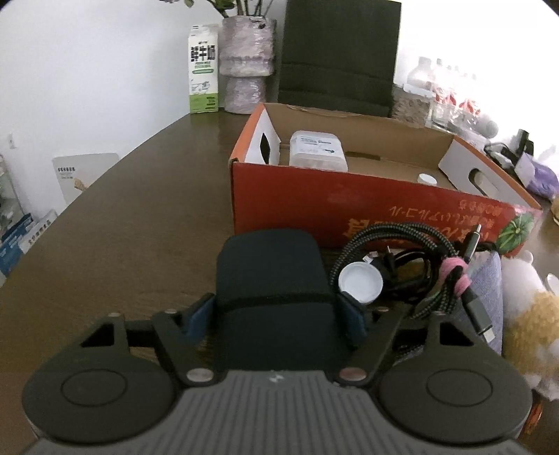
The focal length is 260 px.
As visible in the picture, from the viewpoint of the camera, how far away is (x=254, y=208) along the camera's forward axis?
19.1cm

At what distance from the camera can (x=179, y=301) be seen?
0.560 feet

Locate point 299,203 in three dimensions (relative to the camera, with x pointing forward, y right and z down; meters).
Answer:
(0.186, 0.016, -0.022)

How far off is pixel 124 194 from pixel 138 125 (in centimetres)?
59.4

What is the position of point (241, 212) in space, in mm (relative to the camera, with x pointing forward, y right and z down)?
(195, -27, -16)

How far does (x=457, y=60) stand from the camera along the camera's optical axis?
0.472 metres

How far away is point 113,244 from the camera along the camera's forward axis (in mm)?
210

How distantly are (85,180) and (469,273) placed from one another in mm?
1196

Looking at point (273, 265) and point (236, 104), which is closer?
point (273, 265)

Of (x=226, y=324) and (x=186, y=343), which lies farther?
(x=226, y=324)

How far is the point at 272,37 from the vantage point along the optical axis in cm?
46.3

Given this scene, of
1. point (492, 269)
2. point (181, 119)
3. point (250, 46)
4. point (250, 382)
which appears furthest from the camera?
point (181, 119)

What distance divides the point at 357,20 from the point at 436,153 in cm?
33.5

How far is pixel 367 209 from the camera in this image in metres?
0.186

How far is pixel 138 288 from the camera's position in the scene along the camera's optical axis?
175 millimetres

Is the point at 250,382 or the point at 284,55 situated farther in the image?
the point at 284,55

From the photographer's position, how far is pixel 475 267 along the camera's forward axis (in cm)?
12.8

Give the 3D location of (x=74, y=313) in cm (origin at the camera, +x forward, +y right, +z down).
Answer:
(14.8, -15.5, 6.1)

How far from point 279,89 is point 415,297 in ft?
1.720

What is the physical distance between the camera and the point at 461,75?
18.87 inches

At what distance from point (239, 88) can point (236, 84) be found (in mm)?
13

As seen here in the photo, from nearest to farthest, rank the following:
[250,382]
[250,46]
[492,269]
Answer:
[250,382], [492,269], [250,46]

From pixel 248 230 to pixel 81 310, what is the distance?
150mm
